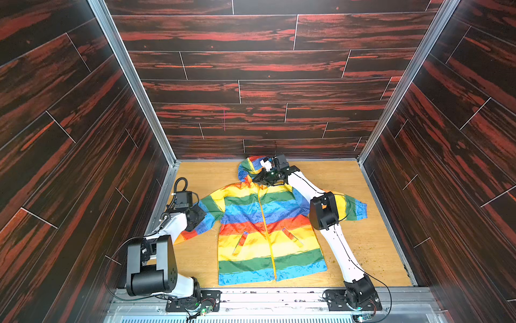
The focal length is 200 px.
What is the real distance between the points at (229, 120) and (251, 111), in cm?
12.2
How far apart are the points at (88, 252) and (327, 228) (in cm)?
81.9
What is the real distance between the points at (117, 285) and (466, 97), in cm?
140.4
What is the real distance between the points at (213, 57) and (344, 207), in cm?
92.1
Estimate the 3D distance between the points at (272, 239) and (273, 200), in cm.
20.4
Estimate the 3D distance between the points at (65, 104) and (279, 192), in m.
0.867
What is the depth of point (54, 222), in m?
0.540
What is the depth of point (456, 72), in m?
0.661
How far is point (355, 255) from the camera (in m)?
0.865
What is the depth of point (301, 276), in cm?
81.1
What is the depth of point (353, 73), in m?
0.854
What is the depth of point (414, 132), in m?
0.838
